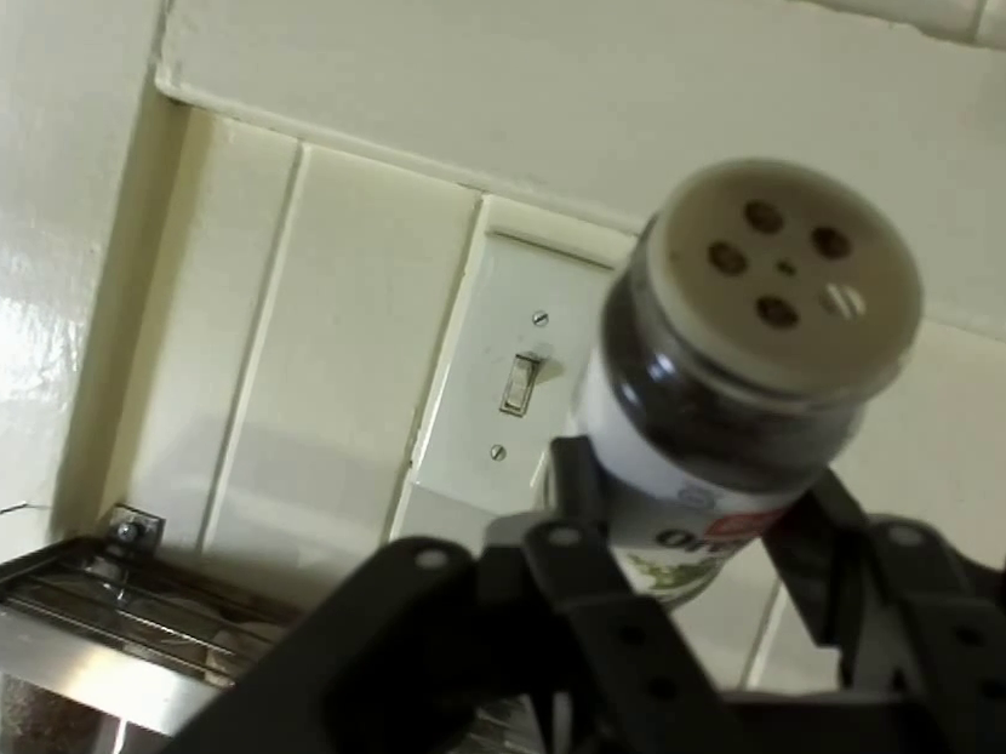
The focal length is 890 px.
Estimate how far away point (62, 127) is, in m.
0.358
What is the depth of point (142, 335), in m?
0.377
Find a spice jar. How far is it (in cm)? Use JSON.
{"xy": [735, 411], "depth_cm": 12.0}
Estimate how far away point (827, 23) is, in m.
0.321
